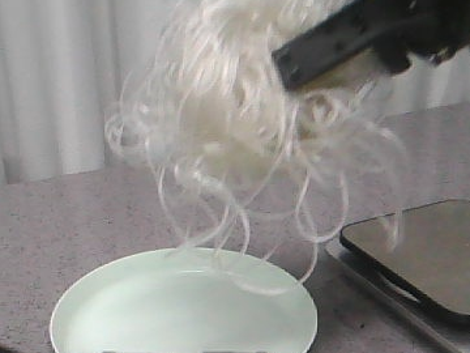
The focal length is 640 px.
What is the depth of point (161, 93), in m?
0.332
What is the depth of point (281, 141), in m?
0.318
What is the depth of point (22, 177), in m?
0.760
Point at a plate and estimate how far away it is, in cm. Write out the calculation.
Pixel: (176, 303)
Edge pixels: (57, 305), (316, 313)
Size in pixels = √((316 - 57)² + (313 - 305)²) = 259 px
Physical size ≈ 18.4 cm
Distance = focal length × physical size / size in pixels = 640 × 18.4 / 259 = 45.5 cm
